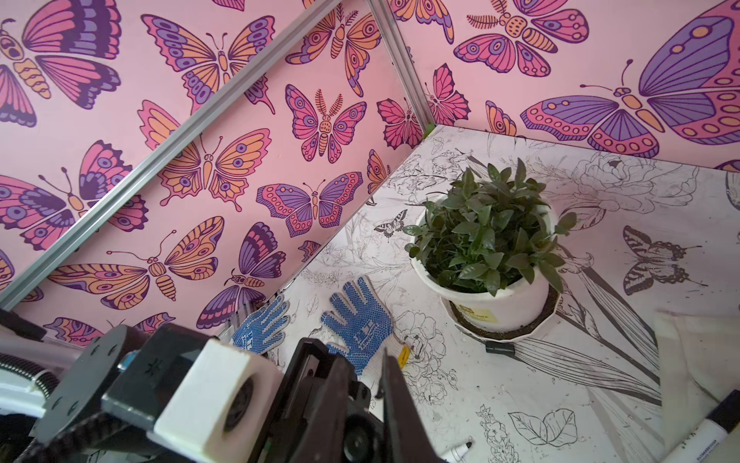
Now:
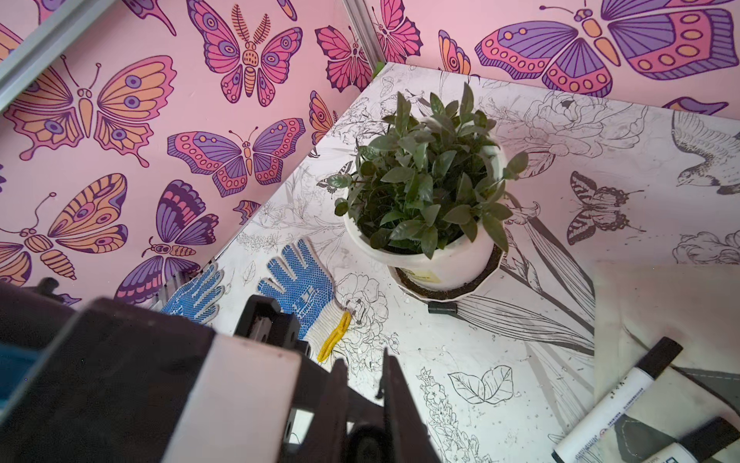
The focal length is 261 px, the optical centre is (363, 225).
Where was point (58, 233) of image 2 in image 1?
[171, 262]
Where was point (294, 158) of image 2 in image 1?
[352, 205]
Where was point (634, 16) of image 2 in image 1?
[672, 94]
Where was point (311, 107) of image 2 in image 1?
[369, 162]
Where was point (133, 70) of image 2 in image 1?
[242, 140]
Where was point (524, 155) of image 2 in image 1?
[573, 215]
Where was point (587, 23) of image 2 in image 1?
[626, 98]
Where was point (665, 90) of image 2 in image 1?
[714, 153]
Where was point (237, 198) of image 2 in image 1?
[302, 239]
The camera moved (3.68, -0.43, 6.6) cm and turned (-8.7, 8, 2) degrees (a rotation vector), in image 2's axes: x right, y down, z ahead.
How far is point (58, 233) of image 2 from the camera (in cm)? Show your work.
Match in image 1: (171, 262)
Lens distortion: small
Corrected for the turn = (171, 262) rotated by (8.7, -8, -2) degrees = (112, 232)
Shift in x = 112 − 58 = 54 px
Pixels from centre = 112 − 363 = -251 px
Depth = (focal length × move right − pixels from centre × move ahead) / shift = (261 × 3.68 − (-251) × 6.6) / 54 = (960.48 − (-1656.6)) / 54 = 2617.08 / 54 = 48.5 cm
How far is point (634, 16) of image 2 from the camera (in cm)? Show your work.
Match in image 1: (672, 94)
Lens distortion: small, but non-square pixels can throw off triangulation
Depth ≈ 29.6 cm
